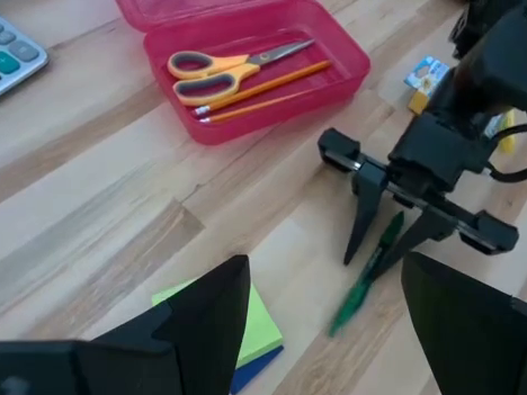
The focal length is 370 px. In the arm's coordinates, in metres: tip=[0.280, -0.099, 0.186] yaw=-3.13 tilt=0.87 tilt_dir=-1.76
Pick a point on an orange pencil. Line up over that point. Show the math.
Orange pencil: pixel (264, 88)
Where the gripper would land: (245, 352)
Gap right in the picture ≈ 0.003 m
Gap up in the picture ≈ 0.274 m
Picture right, in the arm's axes = (cos(yaw), sin(yaw)) = (cos(-3.13), sin(-3.13)) = (-1.000, -0.012)
Picture up, in the arm's axes = (-sin(yaw), cos(yaw)) = (0.012, -1.000)
Move = gap right × picture right + gap up × picture up = 0.003 × (-1.000, -0.012) + 0.274 × (0.012, -1.000) = (0.000, -0.274) m
Goal = tip + move = (0.280, -0.099) + (0.000, -0.274) = (0.280, -0.373) m
Distance to move = √(0.000² + (-0.274)²) = 0.274 m
Lined up before the move (within 0.02 m)? 0.274 ≥ 0.02, so no
